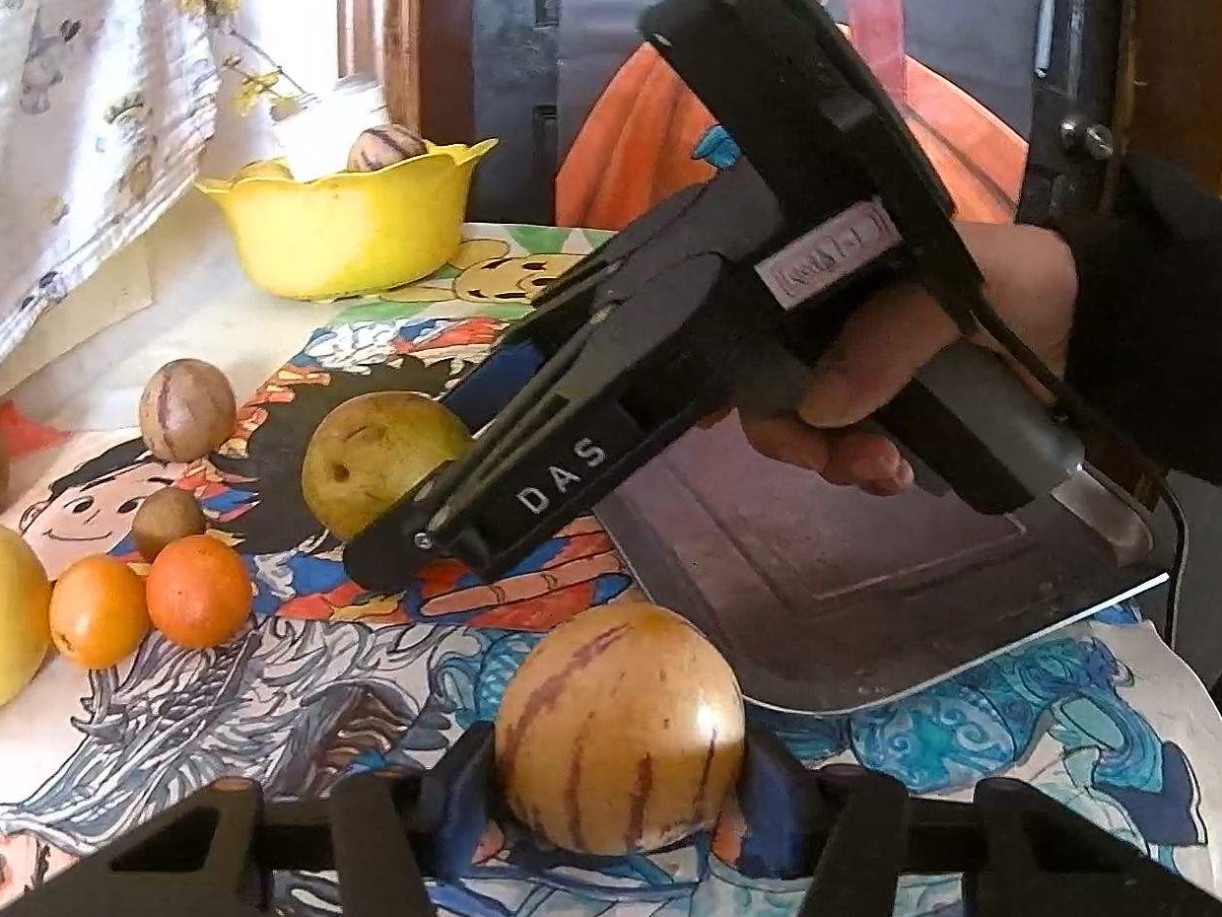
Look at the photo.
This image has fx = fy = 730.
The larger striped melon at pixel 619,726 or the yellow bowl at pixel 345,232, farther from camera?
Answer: yellow bowl
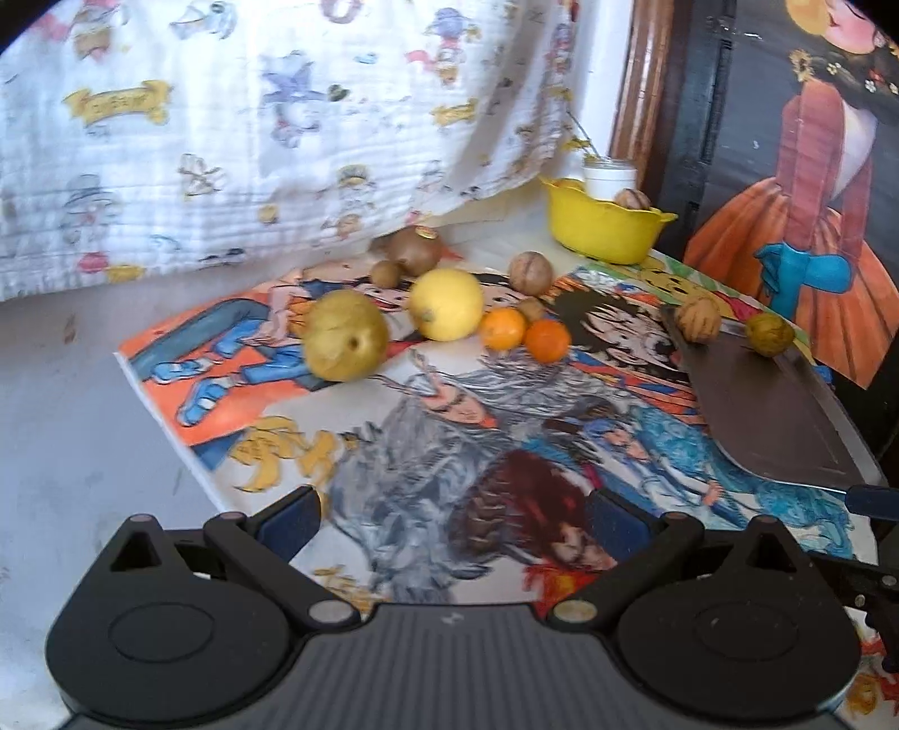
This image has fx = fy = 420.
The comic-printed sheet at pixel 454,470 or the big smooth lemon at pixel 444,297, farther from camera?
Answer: big smooth lemon
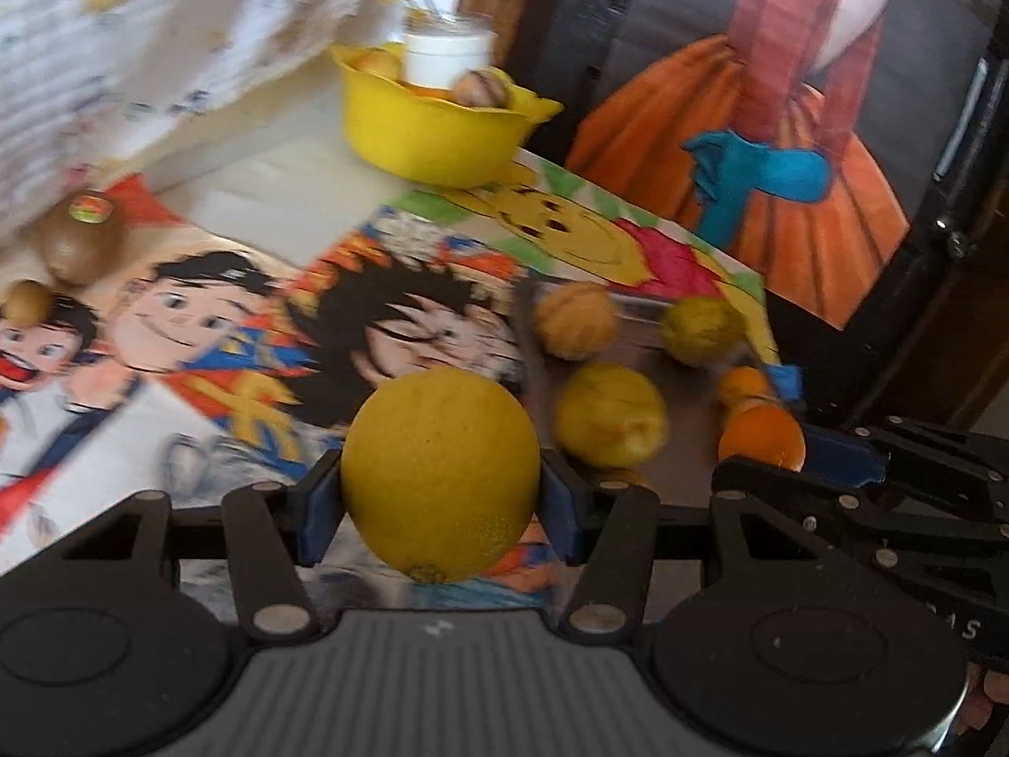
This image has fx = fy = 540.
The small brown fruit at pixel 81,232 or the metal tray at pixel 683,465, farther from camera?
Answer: metal tray
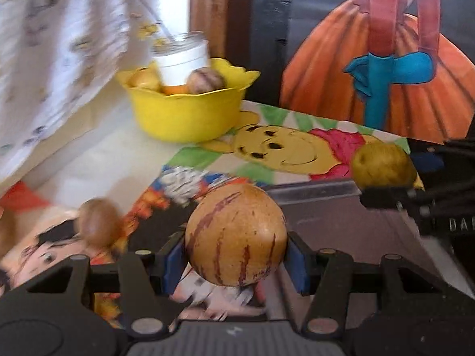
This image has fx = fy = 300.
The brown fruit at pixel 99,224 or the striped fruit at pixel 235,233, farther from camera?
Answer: brown fruit
